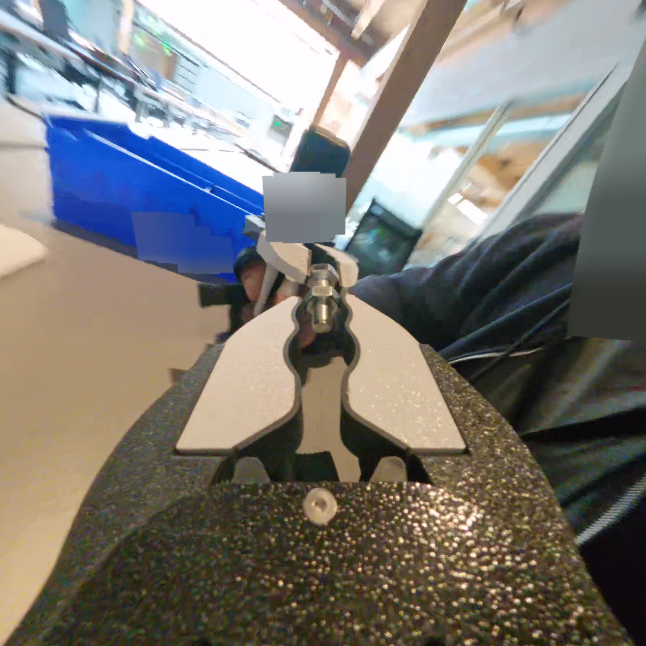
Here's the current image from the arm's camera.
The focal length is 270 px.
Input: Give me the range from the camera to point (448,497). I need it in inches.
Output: 2.0 in
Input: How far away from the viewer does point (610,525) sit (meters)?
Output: 0.190 m
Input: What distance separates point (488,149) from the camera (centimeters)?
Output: 299.7 cm
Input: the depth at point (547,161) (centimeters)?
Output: 196.3 cm
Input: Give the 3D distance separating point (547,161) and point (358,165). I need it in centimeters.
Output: 145.0 cm
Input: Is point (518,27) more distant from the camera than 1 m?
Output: yes
